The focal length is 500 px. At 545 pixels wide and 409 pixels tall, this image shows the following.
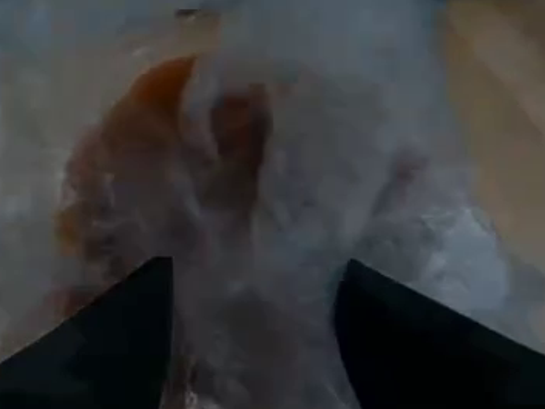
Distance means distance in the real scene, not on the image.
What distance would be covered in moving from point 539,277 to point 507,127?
113 millimetres

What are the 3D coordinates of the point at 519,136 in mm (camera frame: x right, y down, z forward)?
(138, -39, 302)

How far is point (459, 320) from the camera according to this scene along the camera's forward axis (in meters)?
0.079

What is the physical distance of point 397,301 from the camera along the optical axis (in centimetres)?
8.5

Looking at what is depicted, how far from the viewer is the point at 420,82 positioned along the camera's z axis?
34.5 centimetres

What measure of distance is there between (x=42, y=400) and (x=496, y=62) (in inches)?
15.11

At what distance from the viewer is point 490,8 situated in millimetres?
433

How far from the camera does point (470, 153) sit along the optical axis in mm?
289

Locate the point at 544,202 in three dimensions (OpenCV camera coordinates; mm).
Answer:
(130, -1, 261)

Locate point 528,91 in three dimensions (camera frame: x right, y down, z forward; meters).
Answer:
(0.160, -0.072, 0.338)

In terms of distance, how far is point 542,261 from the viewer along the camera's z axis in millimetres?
234

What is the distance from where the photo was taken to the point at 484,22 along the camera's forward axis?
414mm

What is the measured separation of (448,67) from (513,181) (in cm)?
12.0

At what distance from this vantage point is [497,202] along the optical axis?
26.1 cm

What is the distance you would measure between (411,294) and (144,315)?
0.045 m

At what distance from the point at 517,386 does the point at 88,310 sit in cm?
5.8

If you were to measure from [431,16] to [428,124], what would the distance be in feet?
0.516

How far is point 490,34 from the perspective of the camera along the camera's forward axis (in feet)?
1.303
